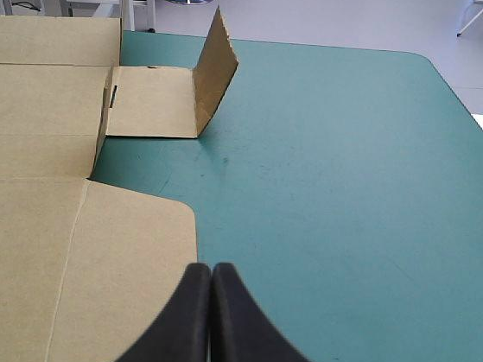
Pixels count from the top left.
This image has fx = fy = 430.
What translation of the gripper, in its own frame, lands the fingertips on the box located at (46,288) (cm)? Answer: Move the gripper 11.6 centimeters left, 10.8 centimeters down and 15.8 centimeters forward.
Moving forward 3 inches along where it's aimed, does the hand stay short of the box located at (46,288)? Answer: yes
